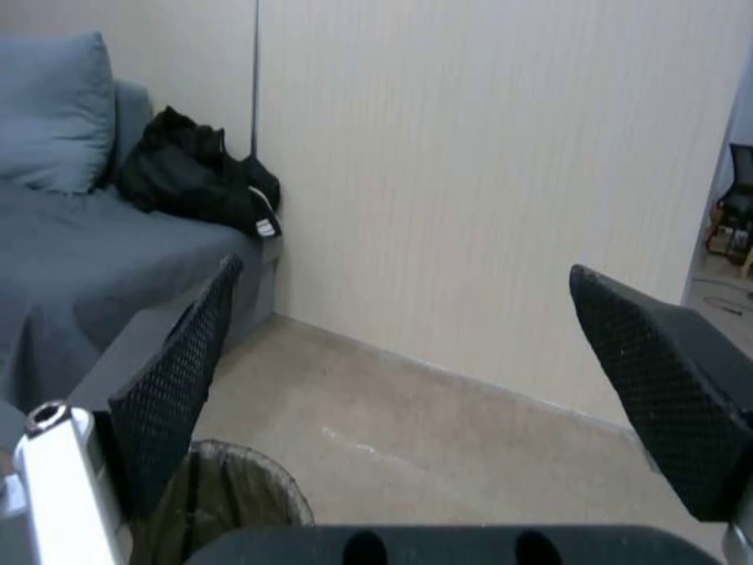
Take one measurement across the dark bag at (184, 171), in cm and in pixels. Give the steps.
Actual size ≈ 48.0 cm
Edge pixels: (133, 148), (274, 211)
Size in pixels = √((274 − 133)² + (211 − 148)²) = 154 px
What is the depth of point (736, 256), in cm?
388.3
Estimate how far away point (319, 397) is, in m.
1.04
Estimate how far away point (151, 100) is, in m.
1.37
